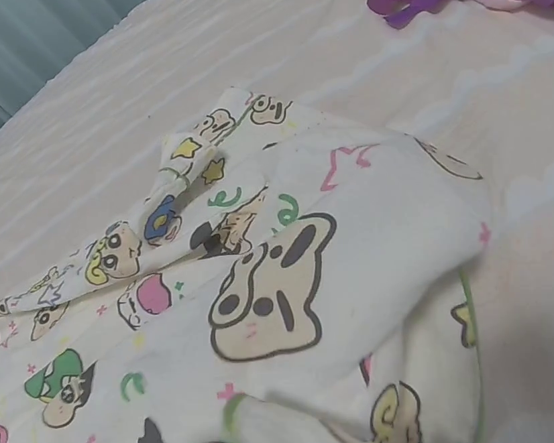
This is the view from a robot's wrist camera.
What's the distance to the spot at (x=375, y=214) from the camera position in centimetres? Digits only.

11.3

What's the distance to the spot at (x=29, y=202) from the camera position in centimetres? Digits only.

38.0

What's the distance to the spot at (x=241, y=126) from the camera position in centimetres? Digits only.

27.1

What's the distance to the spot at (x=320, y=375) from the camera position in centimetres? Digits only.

9.7

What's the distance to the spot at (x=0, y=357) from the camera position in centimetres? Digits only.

20.6

